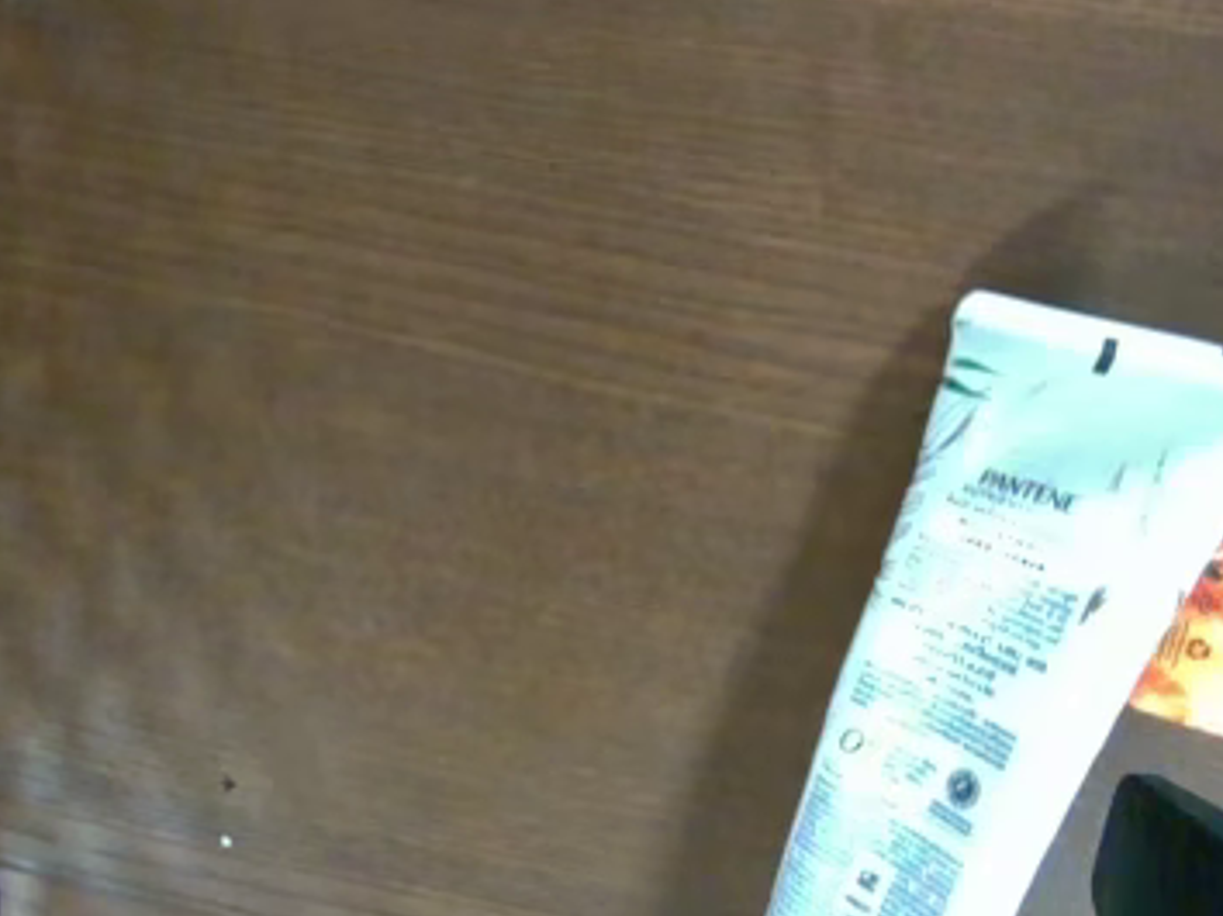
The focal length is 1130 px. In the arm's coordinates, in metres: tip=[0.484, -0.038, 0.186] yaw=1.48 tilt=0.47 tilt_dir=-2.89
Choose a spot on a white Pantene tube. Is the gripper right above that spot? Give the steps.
White Pantene tube: pixel (1107, 430)
Where the gripper would land: (676, 569)
Error right in the image ≈ 0.091 m
Error up in the image ≈ 0.035 m
Image right, in the arm's axes = (cos(yaw), sin(yaw)) = (cos(1.48), sin(1.48)) = (0.091, 0.996)
Image up, in the arm's axes = (-sin(yaw), cos(yaw)) = (-0.996, 0.091)
Move = error right × image right + error up × image up = 0.091 × (0.091, 0.996) + 0.035 × (-0.996, 0.091) = (-0.027, 0.094) m
New position = tip + move = (0.484, -0.038) + (-0.027, 0.094) = (0.457, 0.056) m
Length of the move = √((-0.027)² + 0.094²) = 0.098 m
Lined up (within 0.02 m)? 0.098 ≥ 0.02, so no
